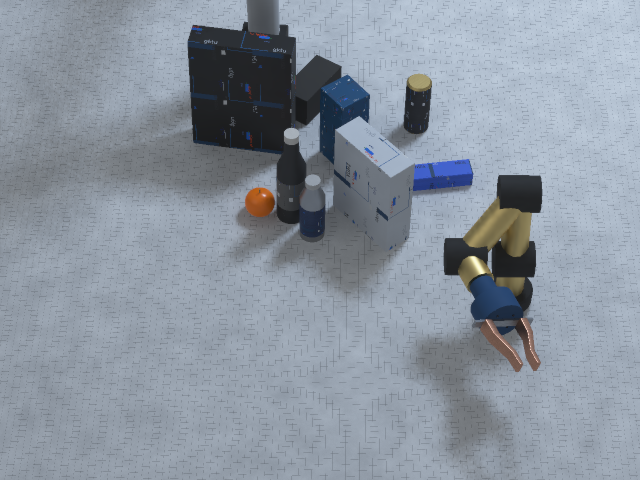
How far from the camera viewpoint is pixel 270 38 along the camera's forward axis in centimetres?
340.8

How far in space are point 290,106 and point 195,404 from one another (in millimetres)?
678

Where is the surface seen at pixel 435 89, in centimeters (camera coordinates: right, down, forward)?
(25.2, -32.8, 373.4)

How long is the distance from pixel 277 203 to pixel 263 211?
33 mm

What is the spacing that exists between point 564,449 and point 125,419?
0.806m

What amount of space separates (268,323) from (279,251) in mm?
184

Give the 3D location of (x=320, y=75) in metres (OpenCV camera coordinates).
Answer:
(0.001, -0.351, 3.653)

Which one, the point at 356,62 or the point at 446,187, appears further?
the point at 356,62

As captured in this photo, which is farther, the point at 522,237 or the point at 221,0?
the point at 221,0

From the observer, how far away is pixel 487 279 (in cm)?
313.8

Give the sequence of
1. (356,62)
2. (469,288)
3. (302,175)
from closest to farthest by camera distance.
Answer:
(469,288) < (302,175) < (356,62)

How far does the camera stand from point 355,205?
11.248 ft

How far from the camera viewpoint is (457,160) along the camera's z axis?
354.4cm

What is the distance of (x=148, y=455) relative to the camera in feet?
10.164

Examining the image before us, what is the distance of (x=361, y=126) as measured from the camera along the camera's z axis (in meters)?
3.348

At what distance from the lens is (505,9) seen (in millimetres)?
3909

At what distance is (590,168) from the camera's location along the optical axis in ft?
11.758
